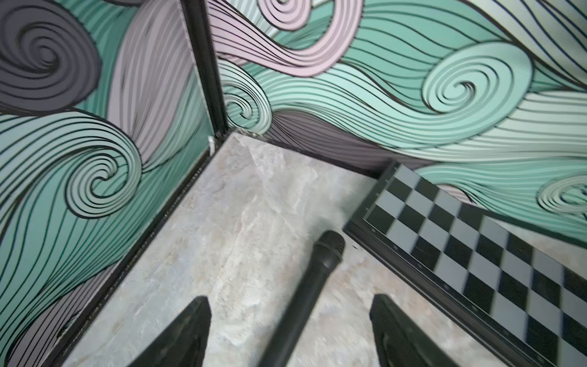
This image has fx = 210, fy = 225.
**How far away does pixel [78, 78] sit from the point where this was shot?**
about 9.1 in

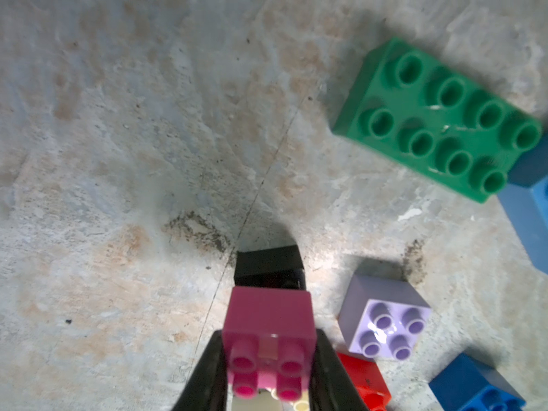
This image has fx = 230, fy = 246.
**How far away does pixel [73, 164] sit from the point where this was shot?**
about 4.0 in

